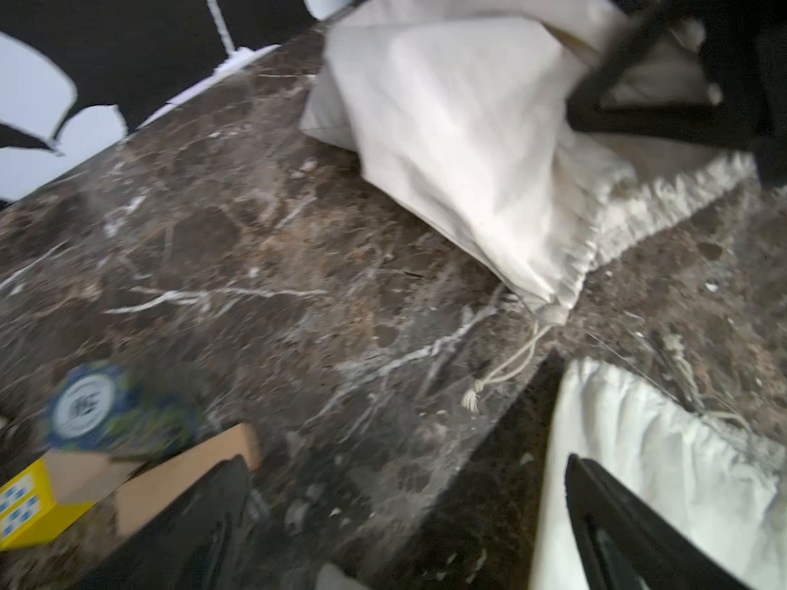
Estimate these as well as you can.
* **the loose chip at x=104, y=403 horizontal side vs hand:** left
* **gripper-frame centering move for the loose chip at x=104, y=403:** left 142 millimeters, then down 29 millimeters
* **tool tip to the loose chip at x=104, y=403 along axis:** 54 millimeters
